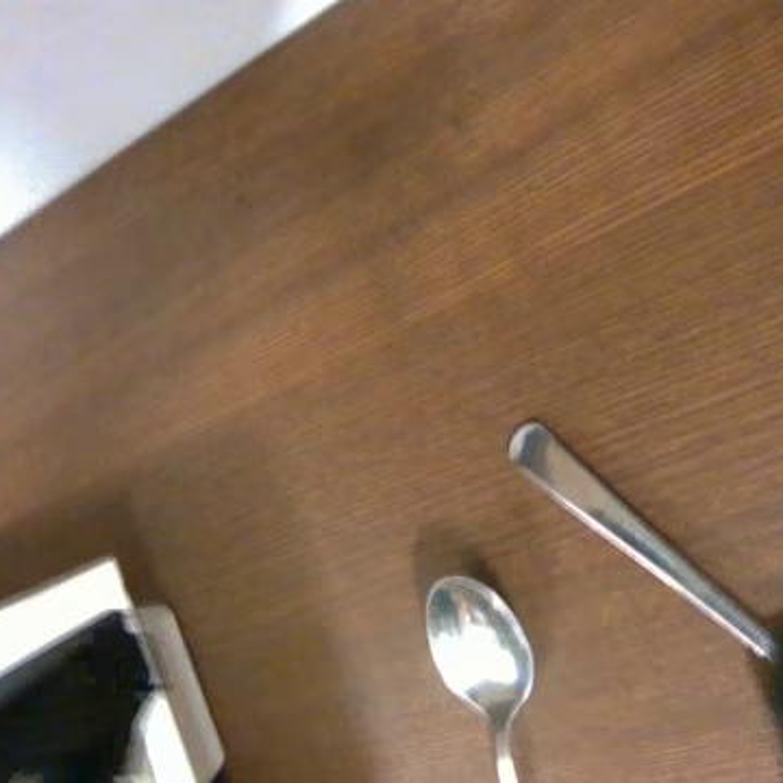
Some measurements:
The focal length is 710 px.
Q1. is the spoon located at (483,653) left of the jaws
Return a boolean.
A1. false

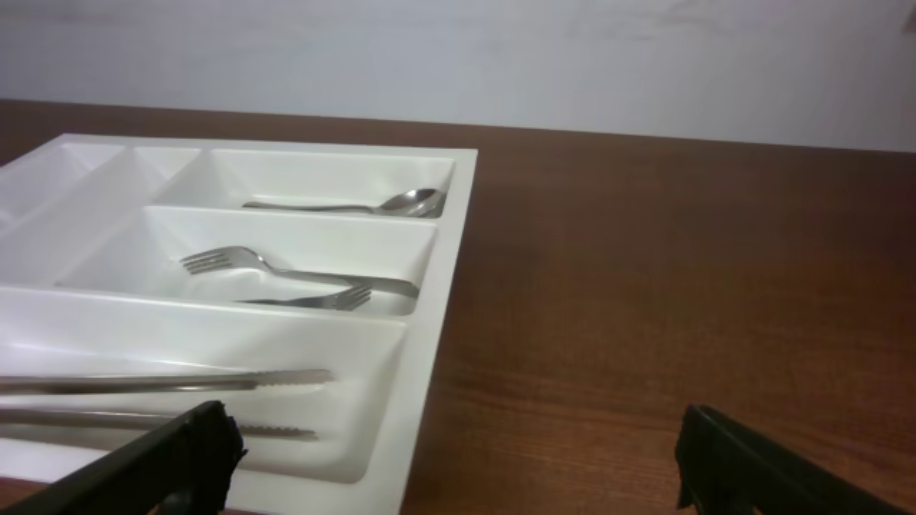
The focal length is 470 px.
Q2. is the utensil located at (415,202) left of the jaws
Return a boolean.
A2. true

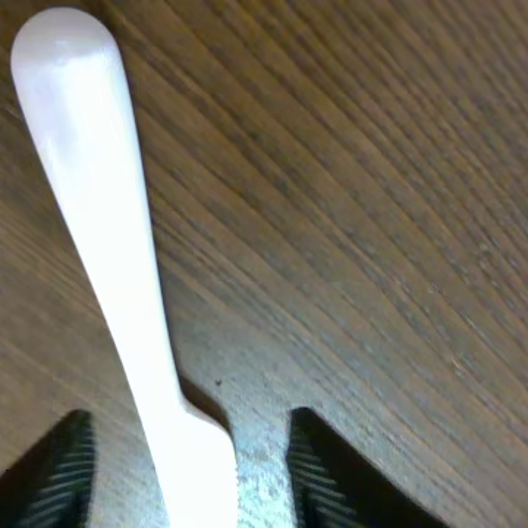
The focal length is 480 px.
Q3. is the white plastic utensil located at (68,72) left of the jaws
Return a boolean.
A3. true

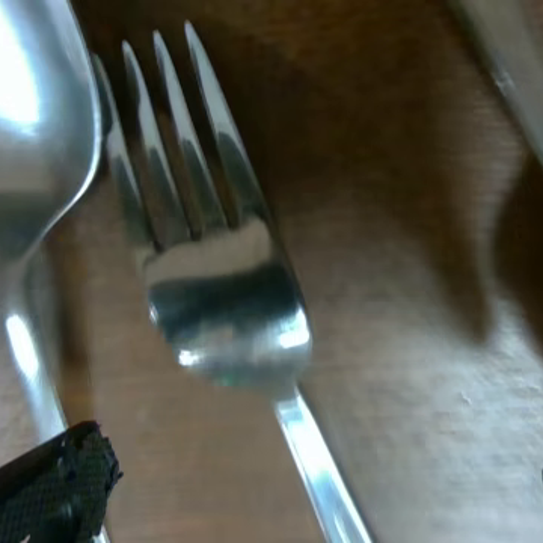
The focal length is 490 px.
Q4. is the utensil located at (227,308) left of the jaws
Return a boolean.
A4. true

